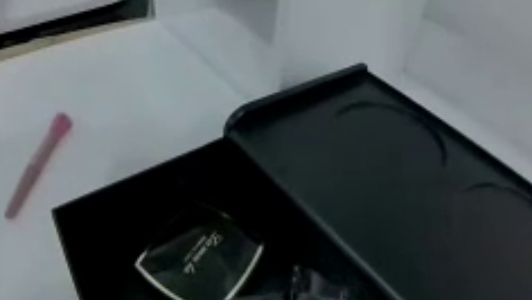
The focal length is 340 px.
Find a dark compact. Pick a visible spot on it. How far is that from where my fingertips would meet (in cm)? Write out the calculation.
Where the fingertips would meet: pixel (274, 296), depth ≈ 10.7 cm
Dark compact: pixel (197, 260), depth ≈ 19.3 cm
Ahead = object depth - fingertip depth = 19.3 - 10.7 = 8.6 cm
Right of the fingertips ≈ -5.2 cm
Down from the fingertips ≈ 2.1 cm
Total distance = sqrt(ahead^2 + right^2 + down^2) = sqrt(8.6^2 + (-5.2)^2 + 2.1^2) = 10.3 cm
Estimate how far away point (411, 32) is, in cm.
40.3
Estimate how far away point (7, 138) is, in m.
0.270
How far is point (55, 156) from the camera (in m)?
0.265
